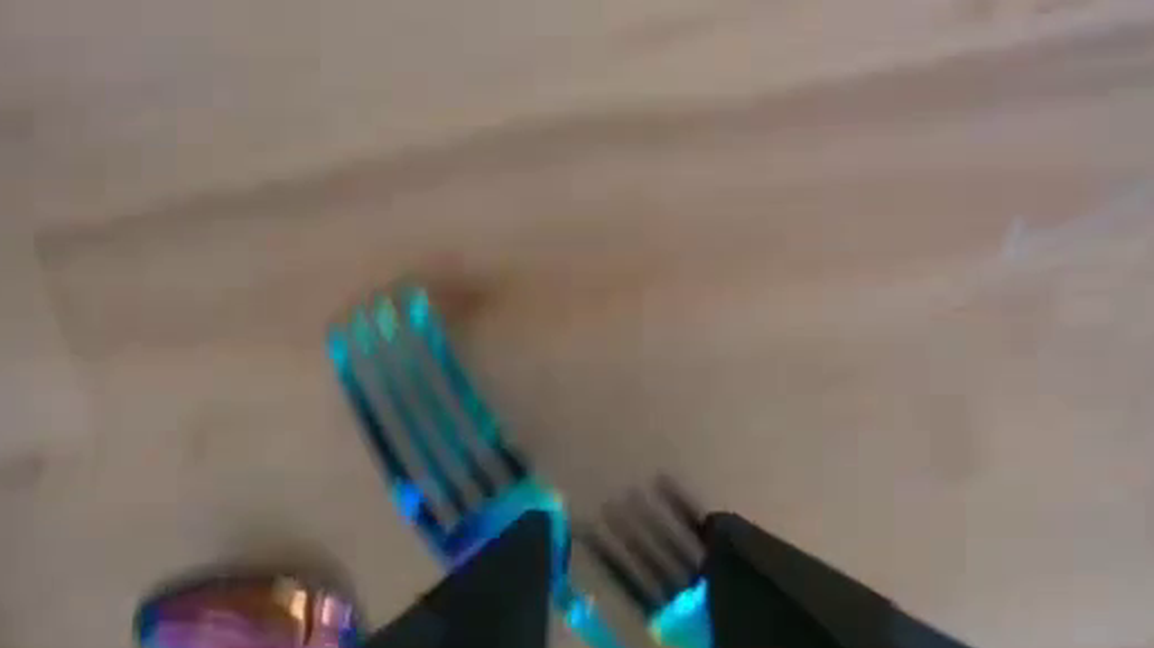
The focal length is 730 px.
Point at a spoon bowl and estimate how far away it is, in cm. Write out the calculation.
Position in the image: (245, 624)
Edges: (135, 621), (361, 621)
Apparent size = 361 - 135 = 226 px
True size ≈ 5.2 cm
Depth = focal length · true size / apparent size = 730 · 5.2 / 226 = 16.8 cm
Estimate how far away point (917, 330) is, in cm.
14.7
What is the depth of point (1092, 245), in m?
0.142
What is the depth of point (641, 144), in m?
0.143
